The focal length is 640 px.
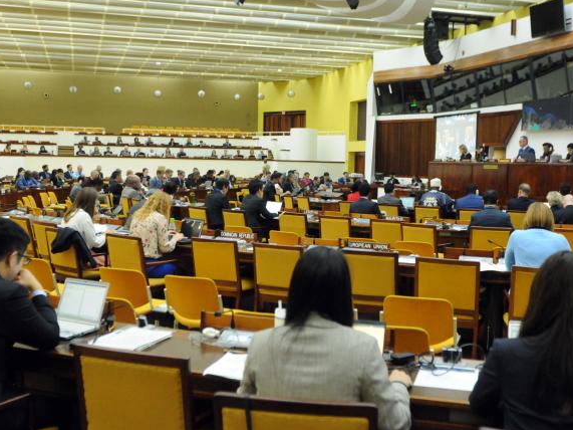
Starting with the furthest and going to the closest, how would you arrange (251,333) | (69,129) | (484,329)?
(69,129) > (484,329) > (251,333)

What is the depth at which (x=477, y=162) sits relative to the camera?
15.1 metres

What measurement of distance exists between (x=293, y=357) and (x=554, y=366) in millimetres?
816

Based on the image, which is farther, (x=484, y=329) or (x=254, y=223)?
(x=254, y=223)

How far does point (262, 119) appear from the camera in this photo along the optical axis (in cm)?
3697

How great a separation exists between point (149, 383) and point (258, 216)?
22.4ft

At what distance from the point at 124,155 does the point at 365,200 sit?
53.5 ft

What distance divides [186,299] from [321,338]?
2.62 m

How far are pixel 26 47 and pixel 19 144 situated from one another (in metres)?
5.23

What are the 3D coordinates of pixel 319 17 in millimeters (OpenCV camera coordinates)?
(986, -5866, 18890)

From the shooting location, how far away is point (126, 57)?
2877cm

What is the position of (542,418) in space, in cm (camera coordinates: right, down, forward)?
(81, 65, 200)

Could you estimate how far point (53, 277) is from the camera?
4770 mm

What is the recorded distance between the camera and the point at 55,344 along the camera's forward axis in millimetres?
2819

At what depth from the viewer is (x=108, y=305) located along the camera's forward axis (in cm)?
341

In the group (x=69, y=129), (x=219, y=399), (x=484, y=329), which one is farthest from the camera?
(x=69, y=129)

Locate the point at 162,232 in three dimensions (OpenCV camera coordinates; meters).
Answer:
(-1.21, 0.17, 6.21)

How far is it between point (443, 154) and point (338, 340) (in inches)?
773

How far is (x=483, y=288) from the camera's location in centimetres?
541

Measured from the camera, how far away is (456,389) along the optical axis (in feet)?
8.23

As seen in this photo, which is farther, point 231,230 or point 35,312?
point 231,230

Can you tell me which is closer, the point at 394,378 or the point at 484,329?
the point at 394,378

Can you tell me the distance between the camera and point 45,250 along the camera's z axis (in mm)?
6790
